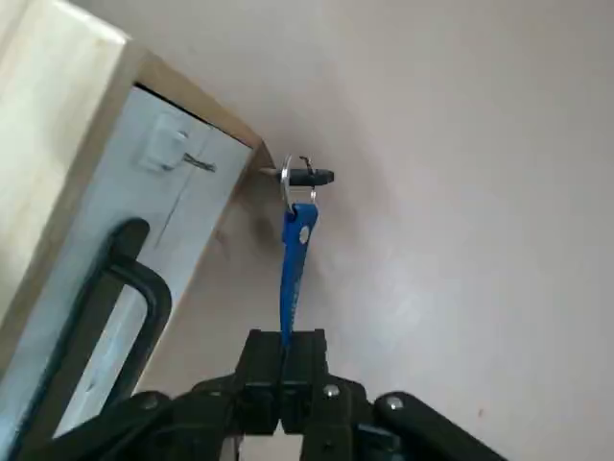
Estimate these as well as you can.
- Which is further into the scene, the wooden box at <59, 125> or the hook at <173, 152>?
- The hook.
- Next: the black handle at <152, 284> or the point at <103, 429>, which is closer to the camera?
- The point at <103, 429>.
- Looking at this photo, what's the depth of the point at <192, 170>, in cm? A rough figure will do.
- Approximately 20 cm.
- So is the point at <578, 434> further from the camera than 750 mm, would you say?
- No.
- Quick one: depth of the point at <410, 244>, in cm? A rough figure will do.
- Approximately 31 cm.
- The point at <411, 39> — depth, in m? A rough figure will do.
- Approximately 0.30 m.
